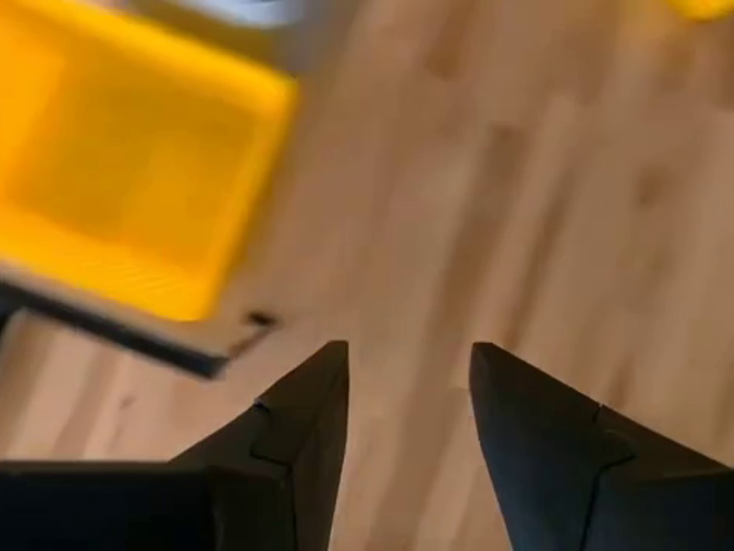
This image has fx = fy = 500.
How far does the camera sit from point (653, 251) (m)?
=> 0.438 m
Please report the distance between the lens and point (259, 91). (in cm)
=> 23.0 cm
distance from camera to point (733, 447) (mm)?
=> 429 mm
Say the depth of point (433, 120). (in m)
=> 0.436 m
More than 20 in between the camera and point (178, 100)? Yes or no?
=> no
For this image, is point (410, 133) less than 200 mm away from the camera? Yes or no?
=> no
